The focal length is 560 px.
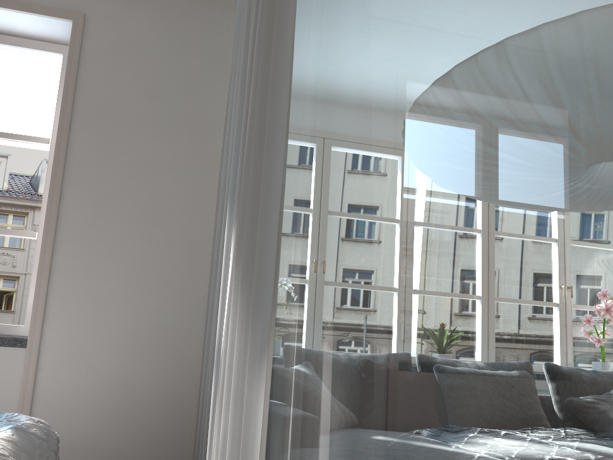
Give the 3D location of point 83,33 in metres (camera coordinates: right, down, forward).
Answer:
(-1.19, -1.04, 3.05)

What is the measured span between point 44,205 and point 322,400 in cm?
255

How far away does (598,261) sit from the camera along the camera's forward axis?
0.37 m

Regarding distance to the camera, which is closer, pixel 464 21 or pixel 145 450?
pixel 464 21

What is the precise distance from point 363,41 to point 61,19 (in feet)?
8.55

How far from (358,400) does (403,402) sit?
0.16 meters

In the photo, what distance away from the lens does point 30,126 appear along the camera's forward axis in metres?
29.2

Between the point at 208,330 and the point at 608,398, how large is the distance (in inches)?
82.8

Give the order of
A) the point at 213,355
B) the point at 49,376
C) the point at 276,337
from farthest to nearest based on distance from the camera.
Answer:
the point at 49,376 > the point at 213,355 > the point at 276,337

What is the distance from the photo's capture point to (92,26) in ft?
10.1

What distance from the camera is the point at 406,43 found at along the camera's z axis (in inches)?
30.3

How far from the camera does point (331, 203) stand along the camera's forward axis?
106 cm

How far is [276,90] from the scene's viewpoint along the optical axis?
1.29 metres

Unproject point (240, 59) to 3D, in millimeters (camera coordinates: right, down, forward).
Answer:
(-255, -651, 2199)

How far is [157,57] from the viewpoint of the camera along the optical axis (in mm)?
3120

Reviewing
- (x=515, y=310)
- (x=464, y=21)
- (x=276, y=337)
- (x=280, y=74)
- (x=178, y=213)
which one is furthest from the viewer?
(x=178, y=213)

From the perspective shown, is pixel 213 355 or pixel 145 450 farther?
pixel 145 450

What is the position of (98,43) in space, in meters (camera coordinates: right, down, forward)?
(-1.11, -0.99, 3.06)

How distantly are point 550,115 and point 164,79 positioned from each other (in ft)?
9.59

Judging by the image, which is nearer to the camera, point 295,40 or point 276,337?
point 276,337

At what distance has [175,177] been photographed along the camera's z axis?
299 cm

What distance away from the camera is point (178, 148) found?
9.95ft

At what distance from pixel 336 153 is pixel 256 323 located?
0.38 meters
